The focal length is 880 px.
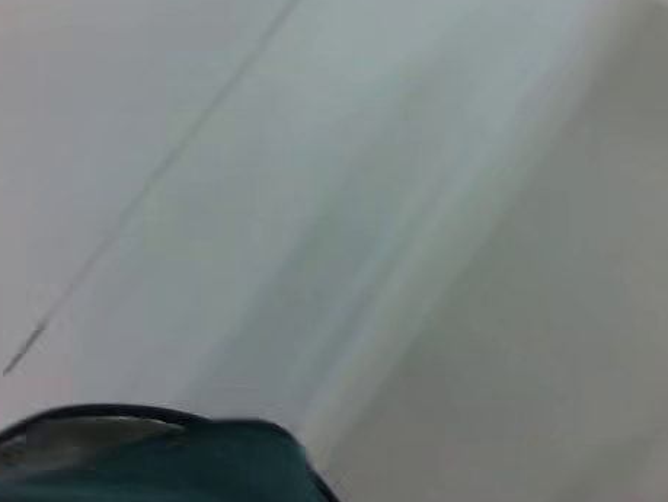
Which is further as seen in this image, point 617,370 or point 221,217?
point 617,370

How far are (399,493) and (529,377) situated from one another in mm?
283

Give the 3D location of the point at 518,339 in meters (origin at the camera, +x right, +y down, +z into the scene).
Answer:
(0.309, 0.148, 1.487)

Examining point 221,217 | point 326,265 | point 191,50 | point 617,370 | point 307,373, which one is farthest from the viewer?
point 617,370

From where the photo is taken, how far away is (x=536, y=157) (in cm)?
150.8

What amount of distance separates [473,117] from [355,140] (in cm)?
29.7

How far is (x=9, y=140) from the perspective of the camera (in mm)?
504

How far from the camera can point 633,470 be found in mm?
1423

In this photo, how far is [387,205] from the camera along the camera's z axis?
3.439 feet

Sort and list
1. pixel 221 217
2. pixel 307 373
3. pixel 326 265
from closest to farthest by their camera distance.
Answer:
1. pixel 221 217
2. pixel 326 265
3. pixel 307 373

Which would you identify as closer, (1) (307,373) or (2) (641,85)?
(1) (307,373)

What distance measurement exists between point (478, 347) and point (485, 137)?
425 mm

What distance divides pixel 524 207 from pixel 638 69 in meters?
0.33

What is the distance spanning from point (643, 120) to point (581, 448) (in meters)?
0.58

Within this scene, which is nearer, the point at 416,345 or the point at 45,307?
the point at 45,307

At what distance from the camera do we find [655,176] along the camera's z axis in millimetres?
1536

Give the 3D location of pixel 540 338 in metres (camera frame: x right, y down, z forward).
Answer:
(0.344, 0.145, 1.485)

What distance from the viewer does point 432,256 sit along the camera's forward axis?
4.347ft

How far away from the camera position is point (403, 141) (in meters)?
0.98

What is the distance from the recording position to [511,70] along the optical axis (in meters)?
1.14

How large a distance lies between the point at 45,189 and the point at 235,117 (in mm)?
172

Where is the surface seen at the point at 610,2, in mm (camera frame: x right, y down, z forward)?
(420, -379, 1340)

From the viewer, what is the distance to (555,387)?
146.3 centimetres
